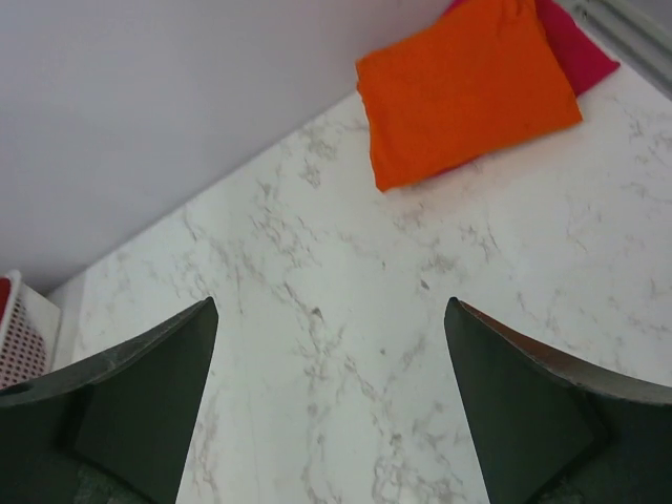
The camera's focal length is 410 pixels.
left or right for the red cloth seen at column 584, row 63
right
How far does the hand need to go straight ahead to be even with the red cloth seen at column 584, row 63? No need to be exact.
roughly 0.33 meters
